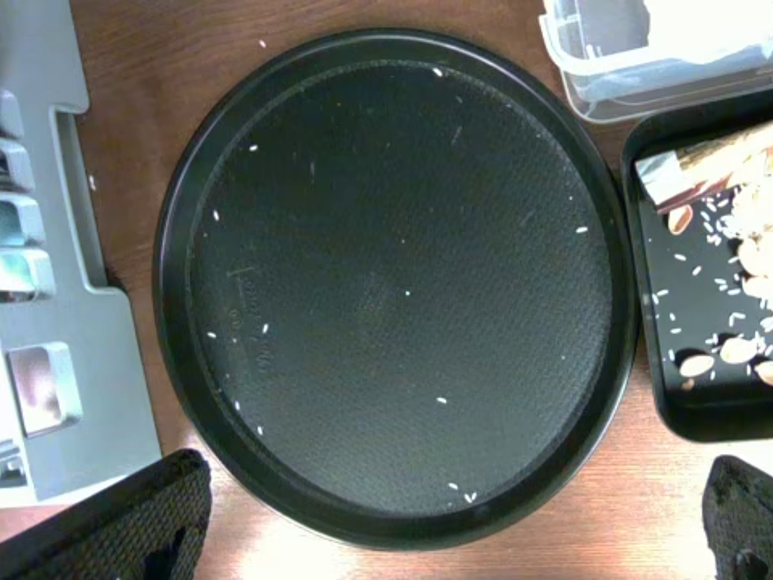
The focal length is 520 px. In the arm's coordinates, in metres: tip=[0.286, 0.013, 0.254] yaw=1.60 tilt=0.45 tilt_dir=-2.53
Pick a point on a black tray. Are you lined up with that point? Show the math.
Black tray: at (728, 410)
Where the gripper would land: (559, 320)
Error right in the image: about 0.103 m
Error up in the image: about -0.050 m
Image right, in the arm's axes = (cos(yaw), sin(yaw)) = (cos(1.60), sin(1.60)) = (-0.029, 1.000)
Image up, in the arm's axes = (-sin(yaw), cos(yaw)) = (-1.000, -0.029)
Move = error right * image right + error up * image up = 0.103 * (-0.029, 1.000) + (-0.050) * (-1.000, -0.029) = (0.047, 0.104) m
Goal = tip + move = (0.286, 0.013) + (0.047, 0.104) = (0.333, 0.117) m
Distance to move = sqrt(0.047^2 + 0.104^2) = 0.114 m
Lined up (within 0.02 m)? 0.114 >= 0.02, so no
